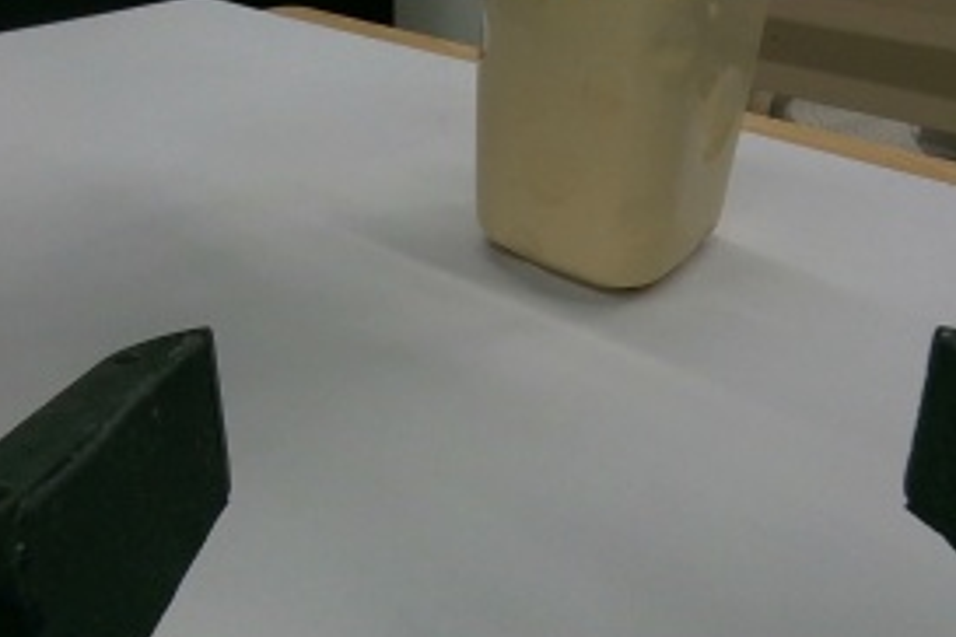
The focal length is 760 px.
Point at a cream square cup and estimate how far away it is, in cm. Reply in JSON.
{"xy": [621, 40], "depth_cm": 22.6}
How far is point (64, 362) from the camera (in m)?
0.239
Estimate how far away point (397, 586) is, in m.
0.175
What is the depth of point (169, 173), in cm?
35.9
